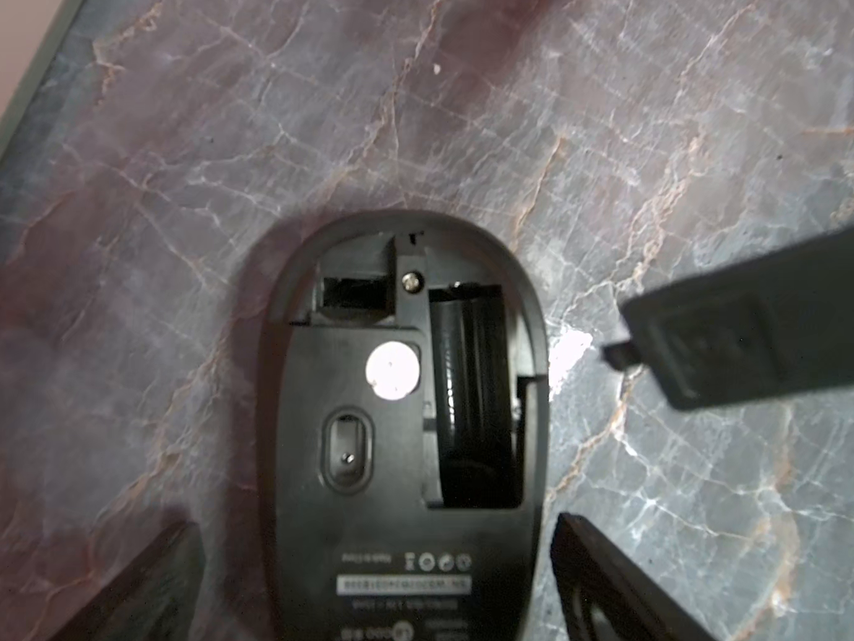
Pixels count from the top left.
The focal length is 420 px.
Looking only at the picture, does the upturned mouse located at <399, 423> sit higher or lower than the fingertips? higher
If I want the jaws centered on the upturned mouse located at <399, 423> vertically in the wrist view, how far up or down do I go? 1.4 inches up
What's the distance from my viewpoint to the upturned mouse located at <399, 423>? 3.0 inches
